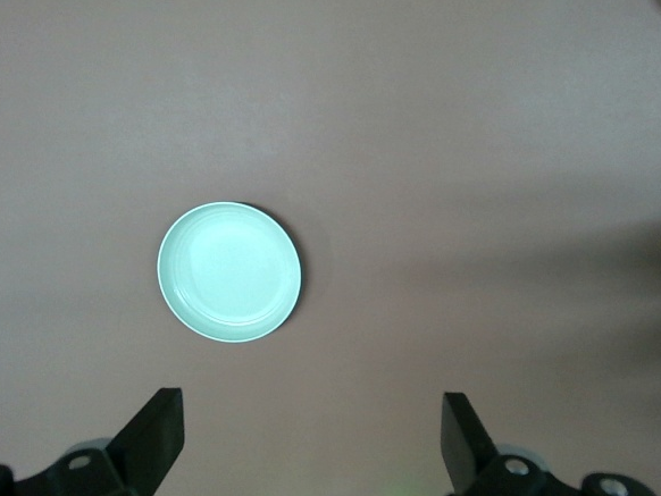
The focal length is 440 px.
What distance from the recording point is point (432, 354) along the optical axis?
638 mm

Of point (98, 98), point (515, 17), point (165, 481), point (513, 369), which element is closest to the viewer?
point (515, 17)

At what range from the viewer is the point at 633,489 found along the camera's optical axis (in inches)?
3.64

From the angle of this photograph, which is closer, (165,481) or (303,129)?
(303,129)

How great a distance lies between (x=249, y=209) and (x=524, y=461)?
51.7 centimetres

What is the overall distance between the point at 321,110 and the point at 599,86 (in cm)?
35.6

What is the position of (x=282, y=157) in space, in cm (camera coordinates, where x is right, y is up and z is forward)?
(-6.5, 12.2, 59.4)

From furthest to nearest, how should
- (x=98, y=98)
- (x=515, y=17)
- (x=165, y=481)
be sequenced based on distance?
(x=165, y=481), (x=98, y=98), (x=515, y=17)

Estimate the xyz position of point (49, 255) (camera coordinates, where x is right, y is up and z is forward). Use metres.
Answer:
(-0.408, -0.012, 0.644)

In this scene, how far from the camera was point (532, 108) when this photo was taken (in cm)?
56.0

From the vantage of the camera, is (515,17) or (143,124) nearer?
(515,17)

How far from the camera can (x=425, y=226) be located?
0.600 meters

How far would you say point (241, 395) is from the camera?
0.672 metres

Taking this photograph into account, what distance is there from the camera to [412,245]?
1.990ft

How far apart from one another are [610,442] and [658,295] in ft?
0.769

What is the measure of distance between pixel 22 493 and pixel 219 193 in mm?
530

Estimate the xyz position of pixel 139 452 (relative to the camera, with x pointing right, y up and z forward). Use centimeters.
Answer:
(-5.2, -5.5, 11.9)

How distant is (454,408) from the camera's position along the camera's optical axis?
0.444 ft

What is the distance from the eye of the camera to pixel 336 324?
63.7 cm

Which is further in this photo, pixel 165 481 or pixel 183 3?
pixel 165 481

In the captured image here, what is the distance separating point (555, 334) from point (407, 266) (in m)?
0.237

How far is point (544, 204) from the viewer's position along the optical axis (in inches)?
22.98

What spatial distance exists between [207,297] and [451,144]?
400mm
